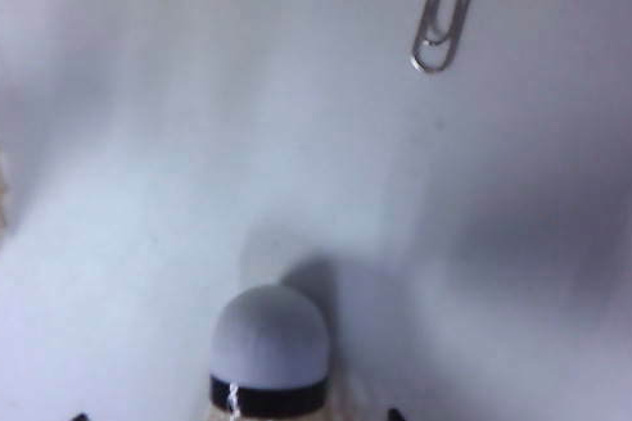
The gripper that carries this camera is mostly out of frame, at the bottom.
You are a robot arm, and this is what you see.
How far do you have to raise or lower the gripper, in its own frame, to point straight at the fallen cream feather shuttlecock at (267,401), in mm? down: 20 millimetres
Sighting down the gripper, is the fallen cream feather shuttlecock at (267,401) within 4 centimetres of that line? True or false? true
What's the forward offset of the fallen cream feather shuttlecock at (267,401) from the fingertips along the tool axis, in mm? 20 millimetres
